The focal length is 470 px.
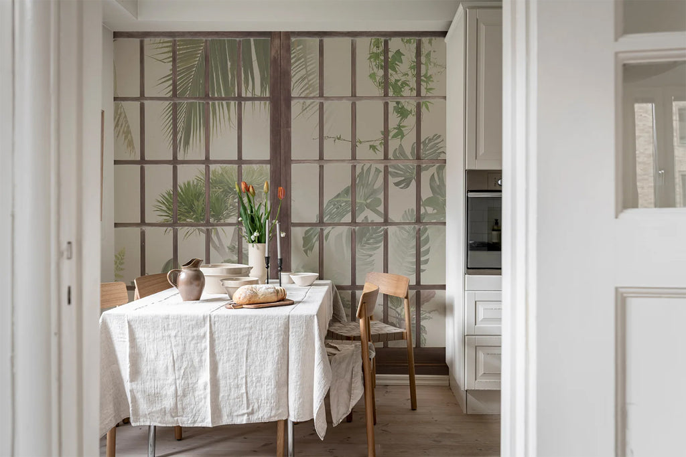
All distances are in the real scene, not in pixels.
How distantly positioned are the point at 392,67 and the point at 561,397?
117 inches

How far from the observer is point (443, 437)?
2547 millimetres

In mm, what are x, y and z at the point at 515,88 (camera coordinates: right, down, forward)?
(335, -272, 906)

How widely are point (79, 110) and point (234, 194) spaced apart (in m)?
2.59

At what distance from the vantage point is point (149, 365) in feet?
6.40

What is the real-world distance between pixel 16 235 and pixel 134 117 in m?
2.91

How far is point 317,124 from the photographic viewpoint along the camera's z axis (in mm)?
3432

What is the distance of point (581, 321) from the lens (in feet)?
2.75

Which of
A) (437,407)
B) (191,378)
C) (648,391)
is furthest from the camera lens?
(437,407)

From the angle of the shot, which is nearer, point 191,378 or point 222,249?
point 191,378

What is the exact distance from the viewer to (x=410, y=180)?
3438mm

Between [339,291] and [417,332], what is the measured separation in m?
0.65

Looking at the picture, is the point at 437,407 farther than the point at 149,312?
Yes

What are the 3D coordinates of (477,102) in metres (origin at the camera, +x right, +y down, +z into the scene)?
(0.84, -0.79, 2.92)

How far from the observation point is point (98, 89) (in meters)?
0.93

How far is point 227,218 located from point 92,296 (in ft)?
8.45

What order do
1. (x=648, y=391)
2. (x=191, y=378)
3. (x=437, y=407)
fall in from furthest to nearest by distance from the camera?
(x=437, y=407) → (x=191, y=378) → (x=648, y=391)

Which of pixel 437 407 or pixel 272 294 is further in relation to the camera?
pixel 437 407

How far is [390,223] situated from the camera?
3.45 m

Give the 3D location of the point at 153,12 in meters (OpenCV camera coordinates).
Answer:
(-1.31, -1.50, 3.23)

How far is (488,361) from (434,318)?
0.62 m

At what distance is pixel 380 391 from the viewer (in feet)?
10.7

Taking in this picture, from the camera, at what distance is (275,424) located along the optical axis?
9.03 ft
